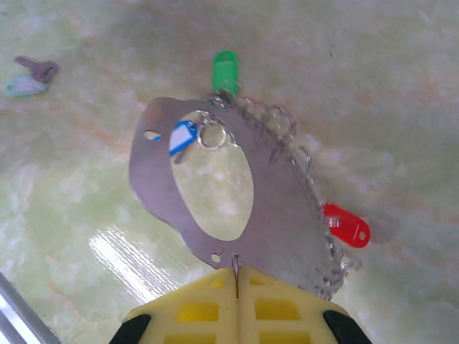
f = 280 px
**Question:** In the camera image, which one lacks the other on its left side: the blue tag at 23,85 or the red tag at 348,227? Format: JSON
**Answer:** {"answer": "the blue tag"}

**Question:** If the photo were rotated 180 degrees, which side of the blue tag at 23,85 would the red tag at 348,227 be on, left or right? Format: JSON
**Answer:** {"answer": "left"}

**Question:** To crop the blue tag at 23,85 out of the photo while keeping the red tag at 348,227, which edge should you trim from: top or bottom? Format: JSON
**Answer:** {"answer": "top"}

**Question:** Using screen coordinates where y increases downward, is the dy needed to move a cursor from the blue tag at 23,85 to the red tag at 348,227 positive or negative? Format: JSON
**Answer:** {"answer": "positive"}

